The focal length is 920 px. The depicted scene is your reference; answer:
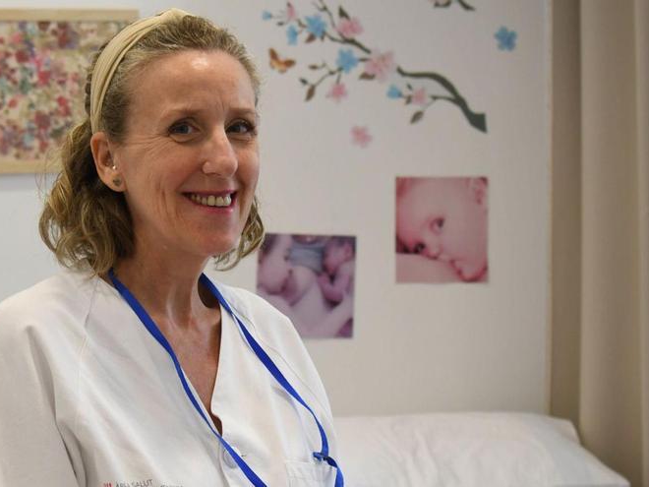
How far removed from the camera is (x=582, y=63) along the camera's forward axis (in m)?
2.63

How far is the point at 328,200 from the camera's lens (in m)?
2.70

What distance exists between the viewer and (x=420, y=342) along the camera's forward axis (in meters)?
2.77

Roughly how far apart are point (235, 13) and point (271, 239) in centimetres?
66

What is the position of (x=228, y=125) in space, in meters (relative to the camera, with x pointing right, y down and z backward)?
(-0.14, -0.18, -1.37)

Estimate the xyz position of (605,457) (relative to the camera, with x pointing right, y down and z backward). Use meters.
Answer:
(0.79, 0.60, -2.60)

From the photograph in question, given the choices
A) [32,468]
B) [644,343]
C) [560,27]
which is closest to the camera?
[32,468]

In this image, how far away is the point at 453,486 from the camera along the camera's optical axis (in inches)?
89.8

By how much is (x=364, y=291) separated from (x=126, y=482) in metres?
1.58

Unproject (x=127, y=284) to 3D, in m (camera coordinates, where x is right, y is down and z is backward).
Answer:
(-0.30, 0.06, -1.40)

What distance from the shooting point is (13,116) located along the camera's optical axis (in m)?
2.55

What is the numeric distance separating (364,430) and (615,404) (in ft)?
2.30

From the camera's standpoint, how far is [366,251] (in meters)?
2.71

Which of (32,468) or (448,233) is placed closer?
(32,468)

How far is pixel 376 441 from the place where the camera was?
2.44 metres

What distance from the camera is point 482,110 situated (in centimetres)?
277

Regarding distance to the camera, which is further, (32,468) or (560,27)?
(560,27)

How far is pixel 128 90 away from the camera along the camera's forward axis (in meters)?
1.34

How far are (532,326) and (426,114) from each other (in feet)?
2.37

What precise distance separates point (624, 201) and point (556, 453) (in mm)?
709

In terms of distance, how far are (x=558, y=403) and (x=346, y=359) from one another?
0.67 m

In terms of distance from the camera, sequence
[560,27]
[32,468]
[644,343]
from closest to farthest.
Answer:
1. [32,468]
2. [644,343]
3. [560,27]

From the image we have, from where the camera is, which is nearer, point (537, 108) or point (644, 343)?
point (644, 343)
